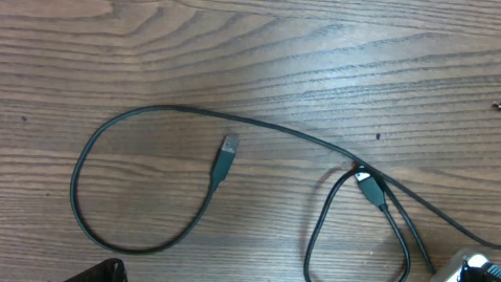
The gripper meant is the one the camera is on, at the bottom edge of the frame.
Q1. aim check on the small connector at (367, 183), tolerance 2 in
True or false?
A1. False

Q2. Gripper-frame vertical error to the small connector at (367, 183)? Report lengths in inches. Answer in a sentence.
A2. The gripper should go 3 in down.

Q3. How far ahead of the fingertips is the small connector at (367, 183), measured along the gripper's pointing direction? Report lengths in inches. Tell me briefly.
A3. The small connector at (367, 183): 8 in.

